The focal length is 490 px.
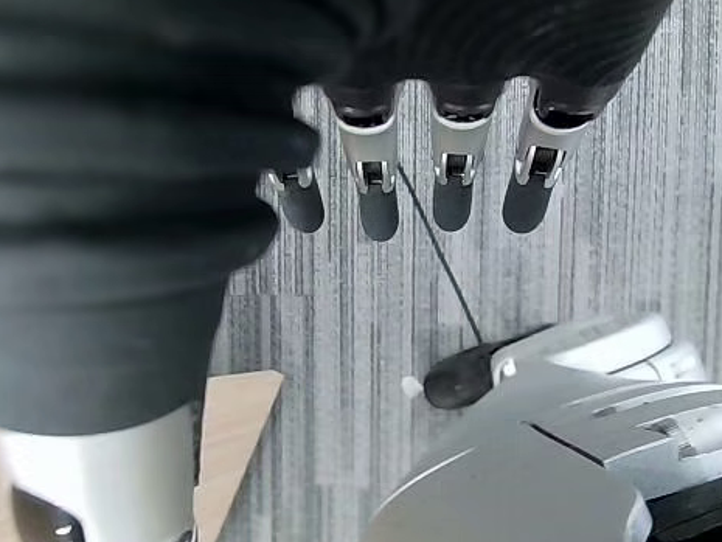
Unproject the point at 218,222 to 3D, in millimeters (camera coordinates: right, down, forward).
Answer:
(-19, -6, 67)

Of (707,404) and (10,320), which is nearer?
(10,320)

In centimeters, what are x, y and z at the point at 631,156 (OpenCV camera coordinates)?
(30.5, -12.7, 58.3)

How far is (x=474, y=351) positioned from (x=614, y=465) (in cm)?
48.2

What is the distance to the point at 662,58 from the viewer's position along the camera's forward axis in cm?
58.3

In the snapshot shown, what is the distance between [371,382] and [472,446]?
471mm

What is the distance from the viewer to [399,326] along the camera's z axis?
61.5cm

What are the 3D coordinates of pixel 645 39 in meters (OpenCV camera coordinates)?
(0.050, -0.040, 0.092)

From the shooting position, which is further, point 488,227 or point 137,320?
point 488,227

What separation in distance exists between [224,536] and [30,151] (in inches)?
28.06

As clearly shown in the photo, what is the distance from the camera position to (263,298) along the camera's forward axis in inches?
25.58

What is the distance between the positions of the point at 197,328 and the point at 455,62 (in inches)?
2.24

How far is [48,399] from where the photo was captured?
0.060 metres

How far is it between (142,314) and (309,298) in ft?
1.894

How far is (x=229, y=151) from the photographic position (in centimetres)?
6.1

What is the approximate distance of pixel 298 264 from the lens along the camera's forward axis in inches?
25.38

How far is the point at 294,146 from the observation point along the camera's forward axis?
0.073 m

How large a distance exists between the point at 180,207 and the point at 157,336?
19 millimetres

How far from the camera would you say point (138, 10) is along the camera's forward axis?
0.146 feet

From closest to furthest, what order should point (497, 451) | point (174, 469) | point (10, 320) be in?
point (10, 320)
point (174, 469)
point (497, 451)

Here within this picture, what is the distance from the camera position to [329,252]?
63.8 centimetres

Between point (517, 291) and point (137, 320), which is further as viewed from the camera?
point (517, 291)

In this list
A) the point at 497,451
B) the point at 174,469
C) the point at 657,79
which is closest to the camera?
the point at 174,469
